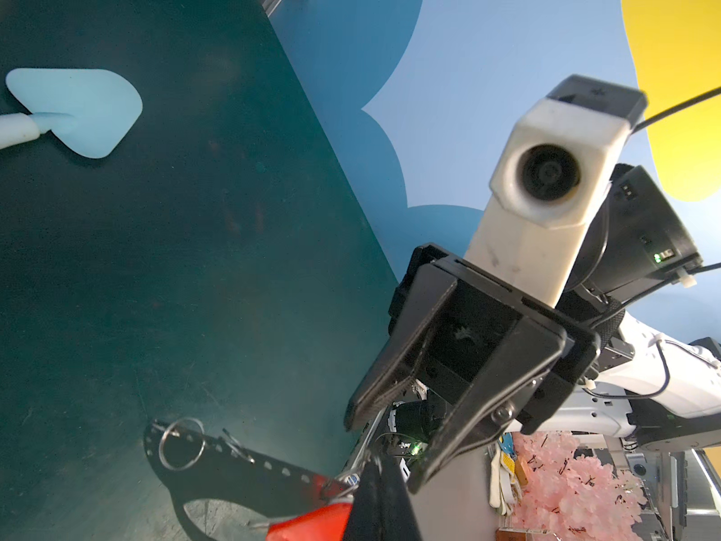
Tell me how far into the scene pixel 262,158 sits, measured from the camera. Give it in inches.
Around 18.8 inches.
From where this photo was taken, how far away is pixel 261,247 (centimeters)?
Pixel 261,247 sits about 41.5 centimeters away.
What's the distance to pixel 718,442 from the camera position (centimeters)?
Its depth is about 29.3 centimeters.
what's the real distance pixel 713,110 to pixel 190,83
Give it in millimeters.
My estimate is 753 millimeters.
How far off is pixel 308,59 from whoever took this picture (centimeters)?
That's 64.8 centimeters.
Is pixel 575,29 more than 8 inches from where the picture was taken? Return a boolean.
true
